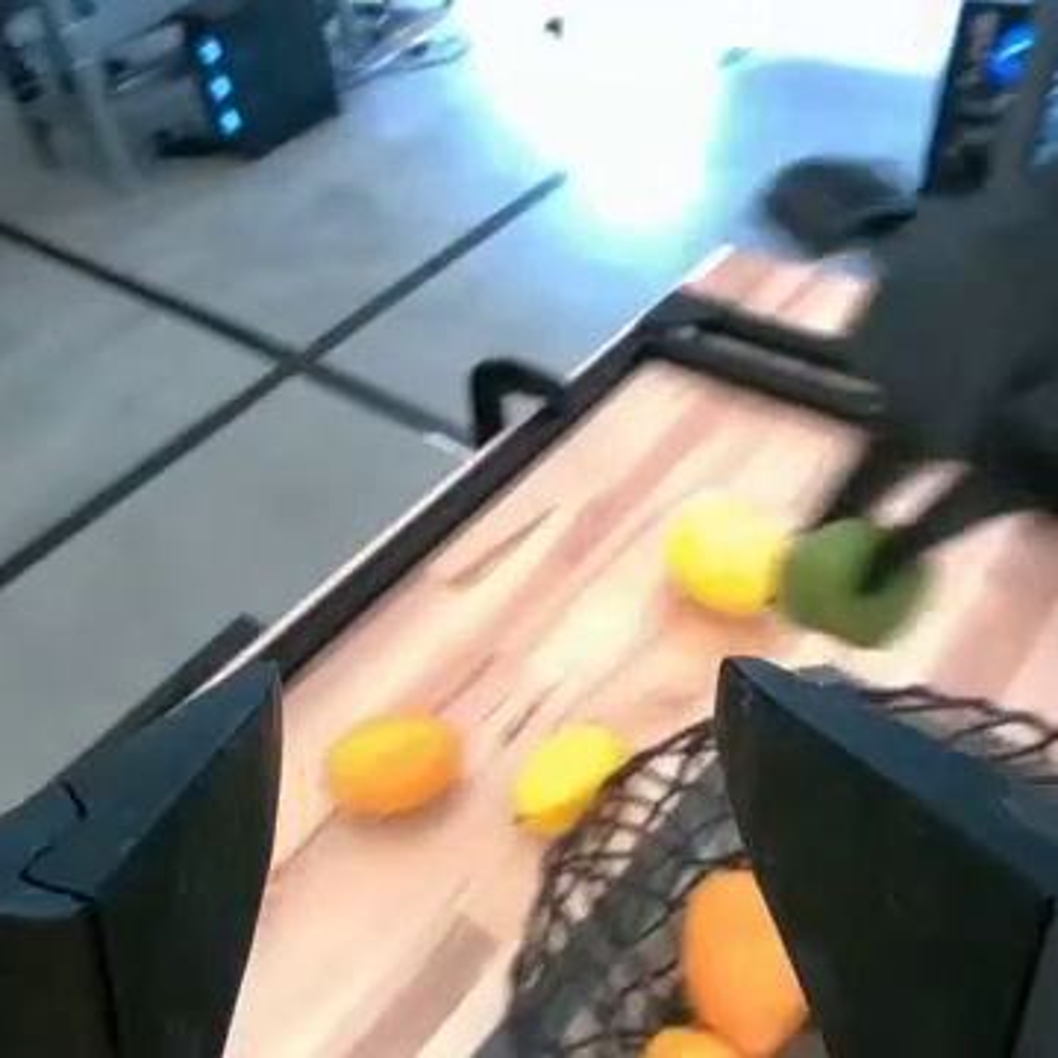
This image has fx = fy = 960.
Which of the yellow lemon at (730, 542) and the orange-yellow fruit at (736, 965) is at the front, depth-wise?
The orange-yellow fruit
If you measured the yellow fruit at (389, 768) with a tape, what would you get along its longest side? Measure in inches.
3.0 inches
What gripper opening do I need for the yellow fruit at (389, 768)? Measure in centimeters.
5.2 centimeters
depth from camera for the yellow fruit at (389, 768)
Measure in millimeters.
530 millimeters
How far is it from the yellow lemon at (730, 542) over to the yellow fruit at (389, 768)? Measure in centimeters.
25.3 centimeters
